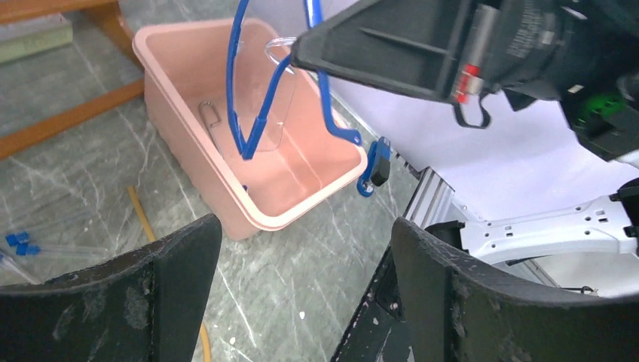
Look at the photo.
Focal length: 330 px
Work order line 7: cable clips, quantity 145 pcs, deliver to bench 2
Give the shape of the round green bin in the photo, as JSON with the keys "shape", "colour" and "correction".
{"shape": "rectangular with rounded corners", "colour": "pink", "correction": "The bin is neither round nor green."}
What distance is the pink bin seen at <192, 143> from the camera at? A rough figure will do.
39 centimeters
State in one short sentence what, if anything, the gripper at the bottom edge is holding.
The dark gripper fingers at the bottom edge are apart, with nothing visible between them.
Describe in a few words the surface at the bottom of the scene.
A grey, speckled surface
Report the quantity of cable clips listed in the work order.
145 pcs
